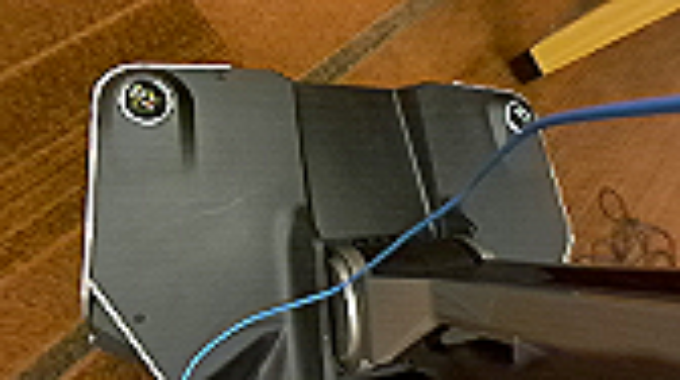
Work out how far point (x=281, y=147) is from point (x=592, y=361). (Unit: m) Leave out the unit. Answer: 0.359
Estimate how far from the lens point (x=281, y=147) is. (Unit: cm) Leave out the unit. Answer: 44.6
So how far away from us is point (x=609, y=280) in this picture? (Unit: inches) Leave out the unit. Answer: 9.3
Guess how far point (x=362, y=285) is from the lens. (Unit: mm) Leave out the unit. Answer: 347
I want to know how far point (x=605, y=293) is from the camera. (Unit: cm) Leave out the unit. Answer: 17.9
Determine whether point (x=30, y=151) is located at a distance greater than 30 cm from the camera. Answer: Yes
